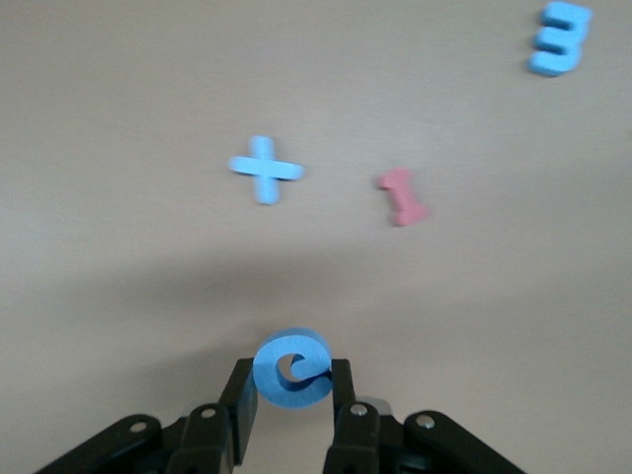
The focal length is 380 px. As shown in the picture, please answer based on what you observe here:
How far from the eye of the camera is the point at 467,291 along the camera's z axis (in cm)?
22.0

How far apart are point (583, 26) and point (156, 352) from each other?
296mm

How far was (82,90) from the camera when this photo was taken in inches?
8.23

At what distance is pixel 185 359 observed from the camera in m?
0.221

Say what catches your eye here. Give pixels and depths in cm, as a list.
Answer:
- small blue letter [292, 370]: 15.2 cm

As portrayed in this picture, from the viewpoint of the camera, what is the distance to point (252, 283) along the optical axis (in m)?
0.218

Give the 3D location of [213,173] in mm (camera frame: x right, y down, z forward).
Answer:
(-59, -37, 214)

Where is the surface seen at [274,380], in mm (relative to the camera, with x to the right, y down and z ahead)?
(-17, 55, 149)

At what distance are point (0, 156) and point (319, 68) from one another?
0.184 meters

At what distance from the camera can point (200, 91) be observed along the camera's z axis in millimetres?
210

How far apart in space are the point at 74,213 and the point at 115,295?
0.169 ft

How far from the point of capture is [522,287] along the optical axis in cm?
22.1

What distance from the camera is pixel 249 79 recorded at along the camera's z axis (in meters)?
0.210

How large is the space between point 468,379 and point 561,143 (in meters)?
0.146

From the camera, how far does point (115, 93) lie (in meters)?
0.210
